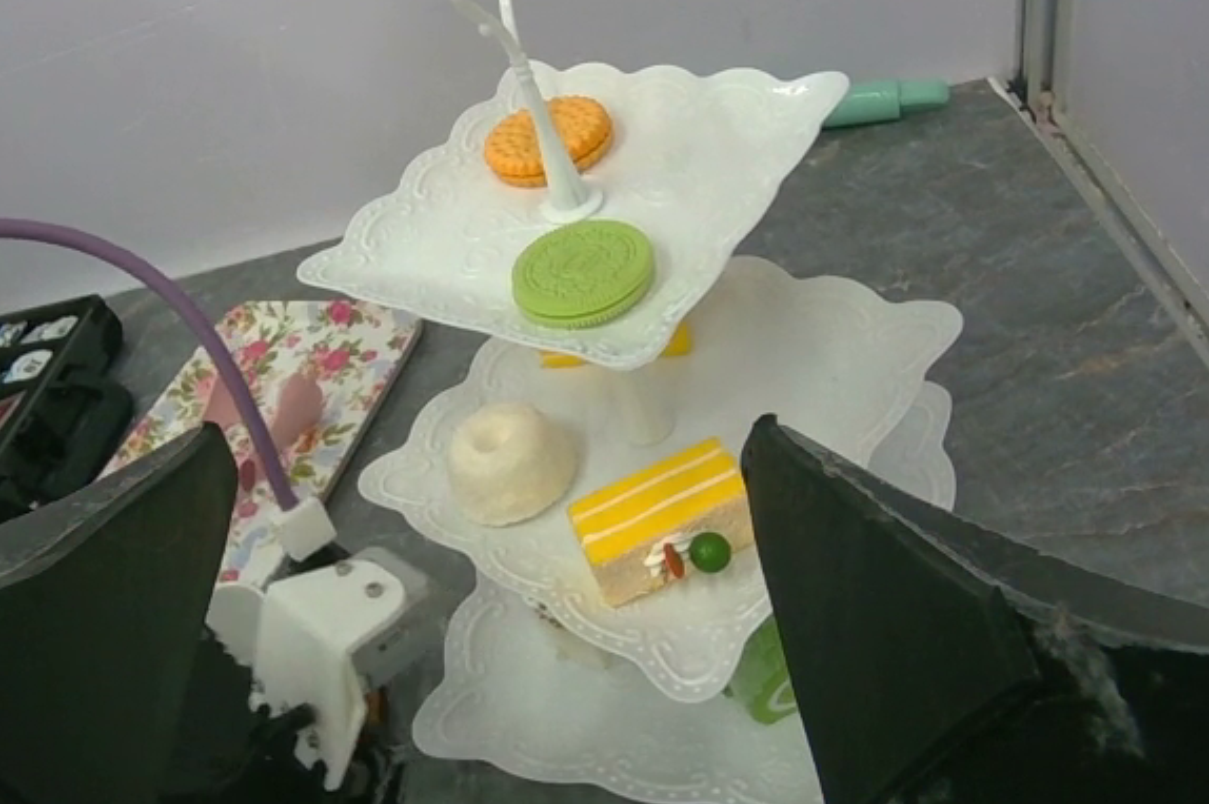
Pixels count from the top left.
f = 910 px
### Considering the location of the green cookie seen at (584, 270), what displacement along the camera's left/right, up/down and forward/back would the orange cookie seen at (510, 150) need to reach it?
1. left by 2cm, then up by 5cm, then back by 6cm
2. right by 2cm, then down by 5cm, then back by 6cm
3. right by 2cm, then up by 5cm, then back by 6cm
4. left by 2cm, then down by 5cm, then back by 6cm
2.

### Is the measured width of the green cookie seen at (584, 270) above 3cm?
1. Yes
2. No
1.

